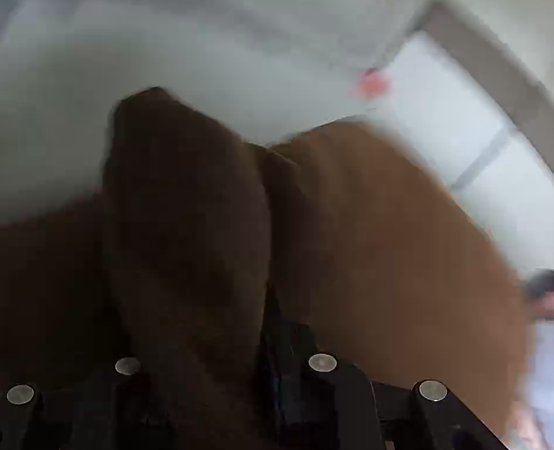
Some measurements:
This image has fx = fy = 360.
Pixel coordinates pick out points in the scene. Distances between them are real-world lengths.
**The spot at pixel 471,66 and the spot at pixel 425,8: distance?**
0.47 meters

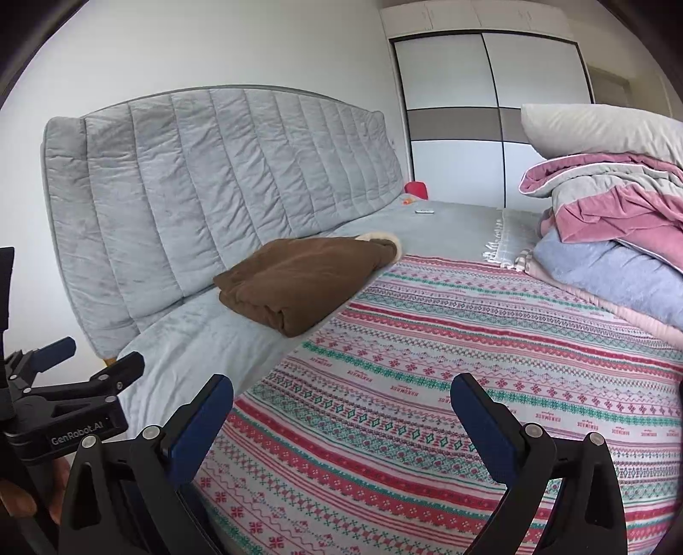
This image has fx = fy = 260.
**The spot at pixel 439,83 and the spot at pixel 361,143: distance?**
1.38 meters

